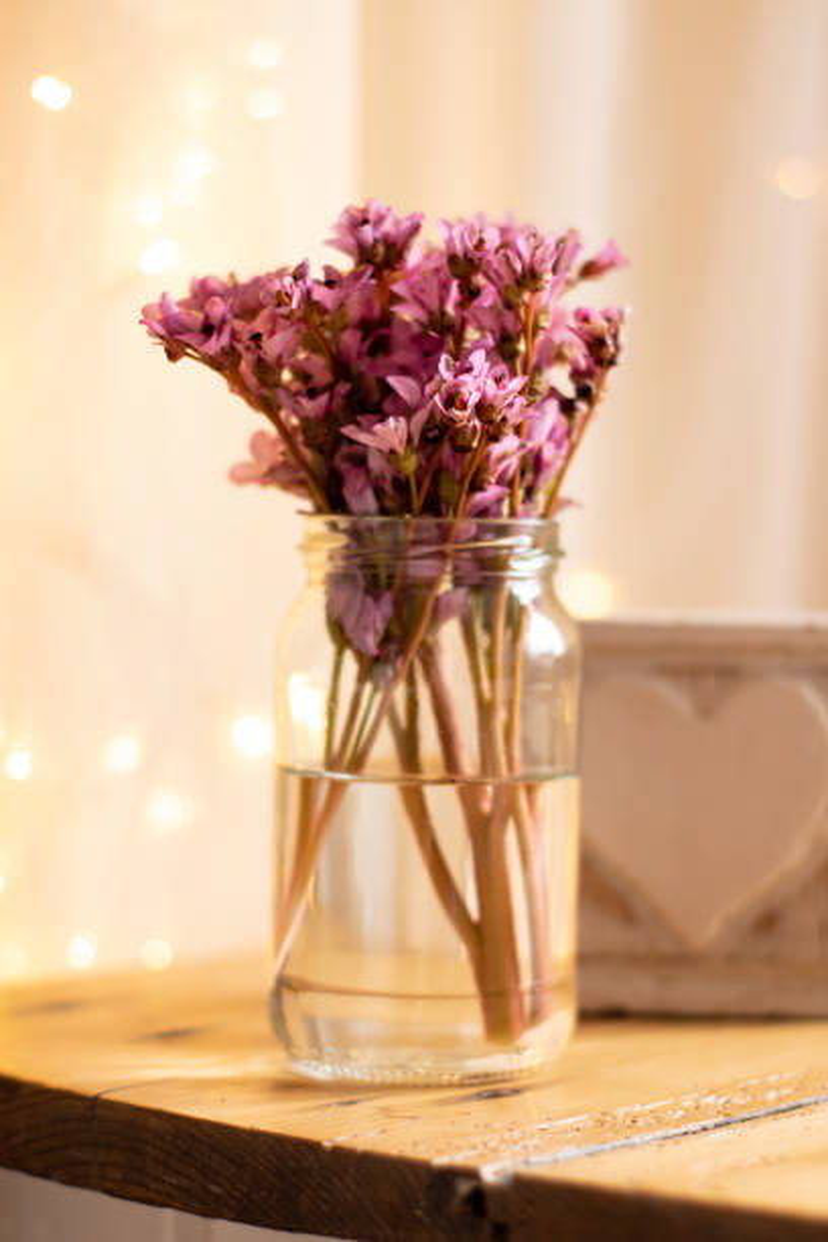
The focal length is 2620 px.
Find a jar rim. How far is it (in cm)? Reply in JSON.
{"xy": [431, 532], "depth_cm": 62.4}
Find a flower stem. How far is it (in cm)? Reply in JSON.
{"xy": [575, 445], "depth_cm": 64.7}
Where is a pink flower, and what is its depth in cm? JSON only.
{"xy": [374, 234], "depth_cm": 61.4}
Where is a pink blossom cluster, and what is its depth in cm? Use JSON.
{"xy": [410, 366], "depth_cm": 62.6}
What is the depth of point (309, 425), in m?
0.626
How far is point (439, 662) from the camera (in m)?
0.629
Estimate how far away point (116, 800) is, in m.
0.777
